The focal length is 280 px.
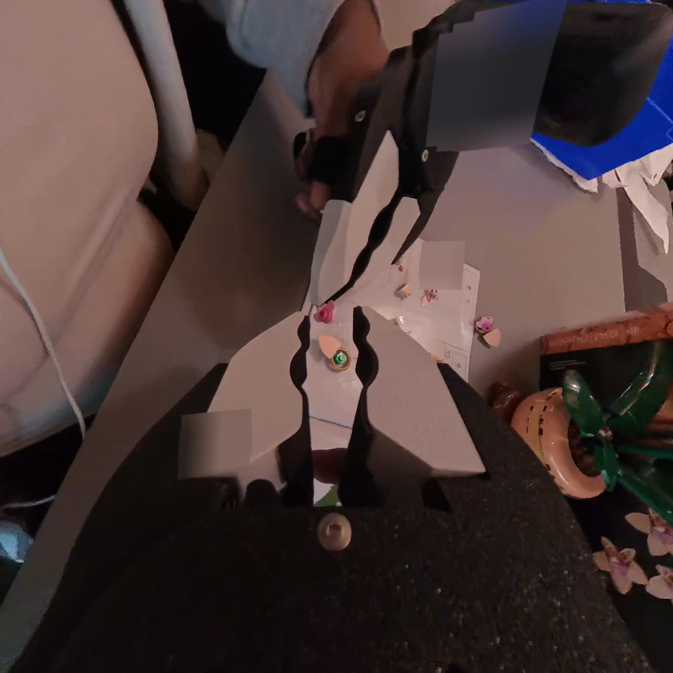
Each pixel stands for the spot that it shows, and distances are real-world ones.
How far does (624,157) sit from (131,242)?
0.616 m

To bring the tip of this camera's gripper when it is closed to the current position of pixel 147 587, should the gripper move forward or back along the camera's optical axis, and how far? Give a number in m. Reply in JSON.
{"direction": "back", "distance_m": 0.100}

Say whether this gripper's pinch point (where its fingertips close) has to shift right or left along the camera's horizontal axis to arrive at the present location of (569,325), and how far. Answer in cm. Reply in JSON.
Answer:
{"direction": "right", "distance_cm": 29.8}

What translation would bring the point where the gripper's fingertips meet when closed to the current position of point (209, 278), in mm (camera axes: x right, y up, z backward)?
(-90, 31, -59)

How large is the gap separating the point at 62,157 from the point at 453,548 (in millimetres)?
198

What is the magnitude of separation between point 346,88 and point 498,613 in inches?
8.81

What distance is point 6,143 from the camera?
4.18 inches

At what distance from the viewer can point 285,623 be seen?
0.040 meters

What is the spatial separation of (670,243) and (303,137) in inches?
28.96

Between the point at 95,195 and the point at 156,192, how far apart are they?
0.352 feet

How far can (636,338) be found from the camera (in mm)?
253

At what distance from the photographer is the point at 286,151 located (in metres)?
0.249

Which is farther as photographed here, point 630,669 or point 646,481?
point 646,481

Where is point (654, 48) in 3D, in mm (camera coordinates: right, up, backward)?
(112, 101, -99)

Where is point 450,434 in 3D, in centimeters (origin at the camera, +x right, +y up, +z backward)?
(2.9, -2.5, -7.1)

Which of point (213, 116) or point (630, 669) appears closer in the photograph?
point (630, 669)

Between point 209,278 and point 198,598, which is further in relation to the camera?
point 209,278

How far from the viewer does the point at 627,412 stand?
0.663 ft

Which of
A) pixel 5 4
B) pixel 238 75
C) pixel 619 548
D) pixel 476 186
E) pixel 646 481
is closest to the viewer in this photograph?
pixel 5 4

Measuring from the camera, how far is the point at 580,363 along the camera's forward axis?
286 mm

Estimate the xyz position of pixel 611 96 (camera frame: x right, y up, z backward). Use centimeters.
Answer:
(10.9, 9.5, -11.2)

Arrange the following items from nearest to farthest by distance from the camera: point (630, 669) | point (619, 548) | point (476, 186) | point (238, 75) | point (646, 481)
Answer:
point (630, 669)
point (646, 481)
point (619, 548)
point (238, 75)
point (476, 186)

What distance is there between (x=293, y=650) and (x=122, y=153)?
8.42 inches

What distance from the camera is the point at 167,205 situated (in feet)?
0.795

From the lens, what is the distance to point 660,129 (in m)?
0.355

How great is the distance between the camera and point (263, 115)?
0.810 ft

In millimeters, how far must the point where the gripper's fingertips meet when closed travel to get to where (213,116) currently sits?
257
